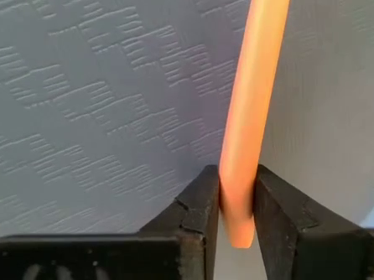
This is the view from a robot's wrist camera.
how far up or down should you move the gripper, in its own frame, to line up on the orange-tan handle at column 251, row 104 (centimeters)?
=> up: 3.4 cm
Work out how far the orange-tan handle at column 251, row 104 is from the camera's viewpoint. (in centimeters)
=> 8.4 cm
